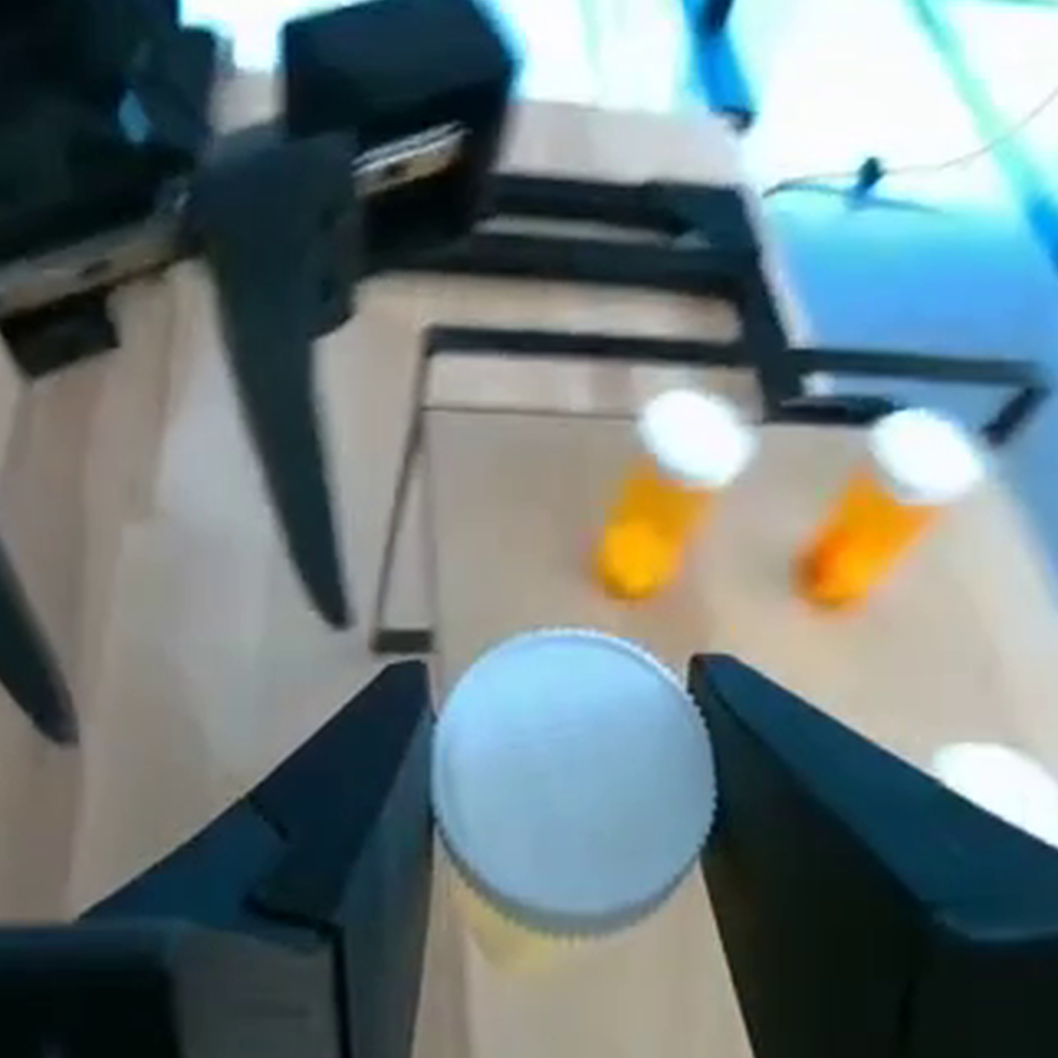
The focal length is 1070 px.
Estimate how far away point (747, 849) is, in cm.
8.4
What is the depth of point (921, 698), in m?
0.302
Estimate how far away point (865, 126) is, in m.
2.361
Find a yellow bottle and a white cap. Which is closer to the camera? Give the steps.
Yellow bottle: pixel (698, 438), depth: about 26.0 cm
White cap: pixel (573, 780), depth: about 9.1 cm
Depths: 9.1 < 26.0
Closer: white cap
